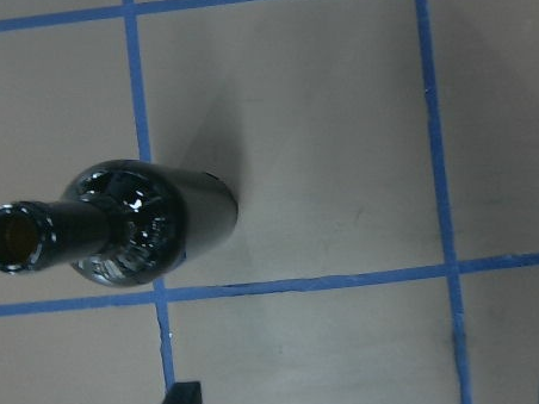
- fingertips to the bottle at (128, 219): 17 cm
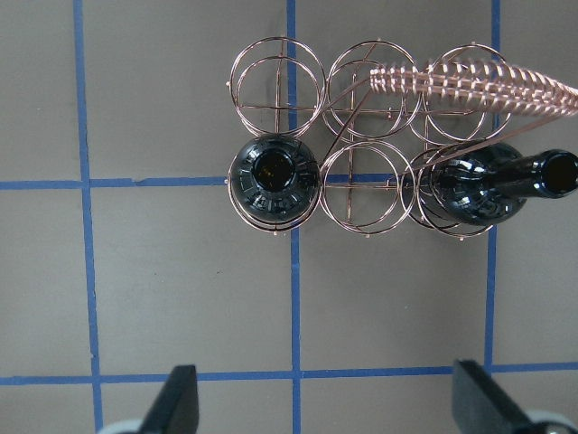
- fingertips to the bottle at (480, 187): 22 cm
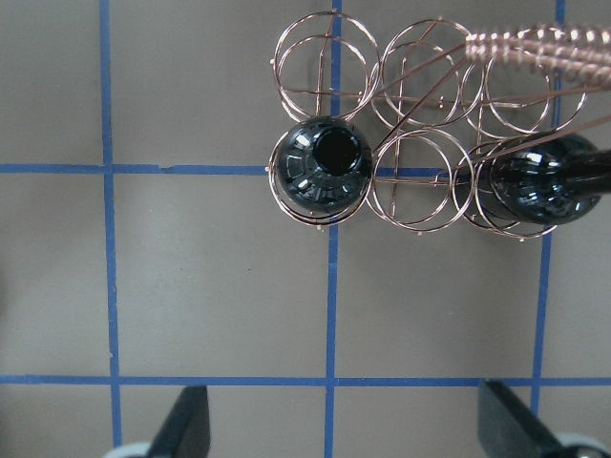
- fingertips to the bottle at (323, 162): 11 cm
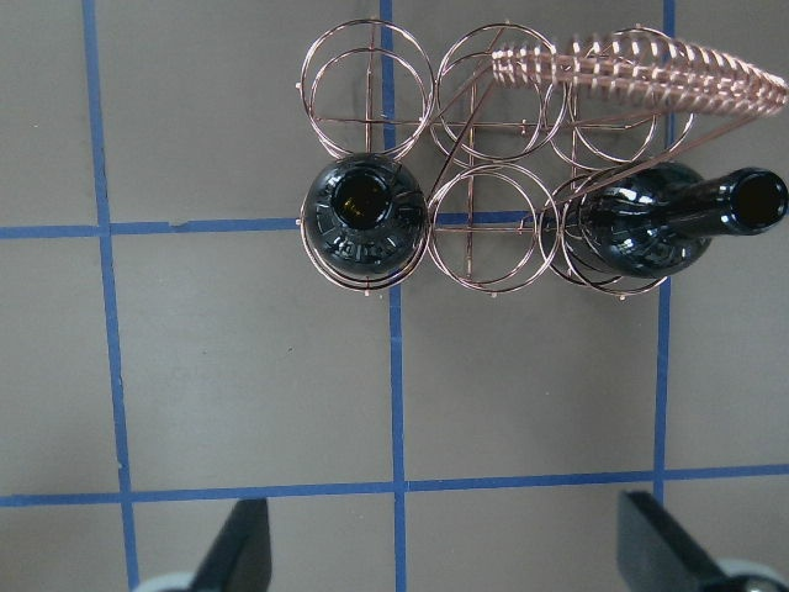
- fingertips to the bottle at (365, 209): 12 cm
